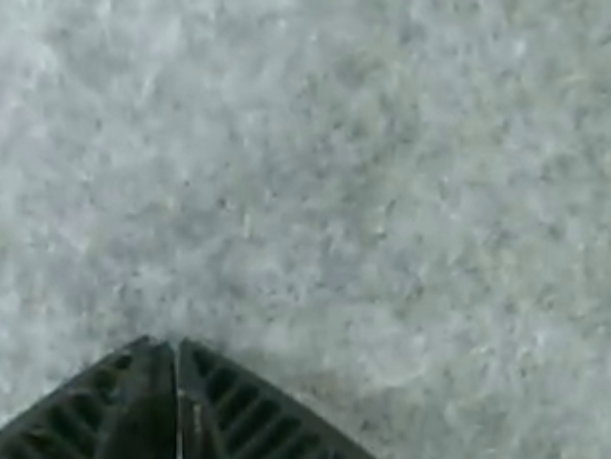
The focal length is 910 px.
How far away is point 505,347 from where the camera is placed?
131 millimetres

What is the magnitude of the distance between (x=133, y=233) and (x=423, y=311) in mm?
42

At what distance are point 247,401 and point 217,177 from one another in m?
0.029

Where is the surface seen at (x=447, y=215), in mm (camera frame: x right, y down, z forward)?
(19, -2, 126)

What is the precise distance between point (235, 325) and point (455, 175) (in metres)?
0.036

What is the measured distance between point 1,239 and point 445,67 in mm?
62

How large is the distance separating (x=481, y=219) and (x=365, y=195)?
0.055ft

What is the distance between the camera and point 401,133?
0.403 feet

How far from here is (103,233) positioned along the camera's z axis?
117 mm

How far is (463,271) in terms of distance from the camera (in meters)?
0.128

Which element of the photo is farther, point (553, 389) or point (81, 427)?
point (553, 389)

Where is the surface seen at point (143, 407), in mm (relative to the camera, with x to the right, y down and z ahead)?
(-20, 22, 113)

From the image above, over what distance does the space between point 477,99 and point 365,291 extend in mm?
30

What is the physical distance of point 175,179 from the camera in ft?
0.387

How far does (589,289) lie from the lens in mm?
132

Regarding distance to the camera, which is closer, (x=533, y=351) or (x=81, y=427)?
(x=81, y=427)

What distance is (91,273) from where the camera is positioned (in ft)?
0.386

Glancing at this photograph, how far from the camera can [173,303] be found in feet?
0.396

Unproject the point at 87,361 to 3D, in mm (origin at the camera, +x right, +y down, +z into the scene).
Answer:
(-29, 18, 120)

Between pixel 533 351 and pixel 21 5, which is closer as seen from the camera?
pixel 21 5

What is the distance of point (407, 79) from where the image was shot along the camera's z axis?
0.400 feet
